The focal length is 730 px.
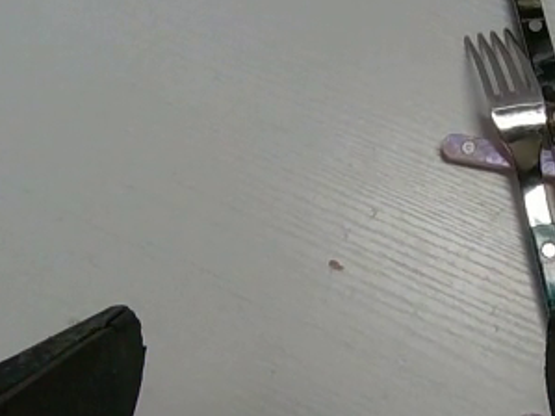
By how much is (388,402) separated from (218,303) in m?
0.087

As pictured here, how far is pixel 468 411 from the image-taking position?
0.304 m

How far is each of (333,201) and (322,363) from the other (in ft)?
0.239

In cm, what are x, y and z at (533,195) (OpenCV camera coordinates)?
(11.2, -0.5, 31.0)

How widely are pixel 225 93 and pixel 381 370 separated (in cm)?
14.7

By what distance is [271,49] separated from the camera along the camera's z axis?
1.161 feet

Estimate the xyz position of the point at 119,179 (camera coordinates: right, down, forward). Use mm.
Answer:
(-72, -13, 350)

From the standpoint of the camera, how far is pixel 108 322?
0.449 ft

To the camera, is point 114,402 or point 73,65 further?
point 73,65

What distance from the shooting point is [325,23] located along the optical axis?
353 millimetres

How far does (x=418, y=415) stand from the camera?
30.7 cm

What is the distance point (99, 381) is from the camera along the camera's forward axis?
0.424ft

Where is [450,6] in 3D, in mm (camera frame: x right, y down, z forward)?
(83, -96, 346)

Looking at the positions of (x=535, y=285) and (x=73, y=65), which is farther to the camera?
(x=73, y=65)

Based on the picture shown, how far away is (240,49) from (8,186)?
0.126 metres

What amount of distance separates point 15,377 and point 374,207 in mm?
239

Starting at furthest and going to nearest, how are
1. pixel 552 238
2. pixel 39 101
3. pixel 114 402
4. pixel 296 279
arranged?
pixel 39 101
pixel 296 279
pixel 552 238
pixel 114 402

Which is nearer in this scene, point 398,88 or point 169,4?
point 398,88

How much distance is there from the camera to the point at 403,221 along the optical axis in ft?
1.072

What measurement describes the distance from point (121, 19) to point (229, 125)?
0.077 metres

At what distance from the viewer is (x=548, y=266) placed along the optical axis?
0.303 meters

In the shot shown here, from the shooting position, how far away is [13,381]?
0.347ft

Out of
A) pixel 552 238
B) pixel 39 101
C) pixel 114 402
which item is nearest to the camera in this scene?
pixel 114 402
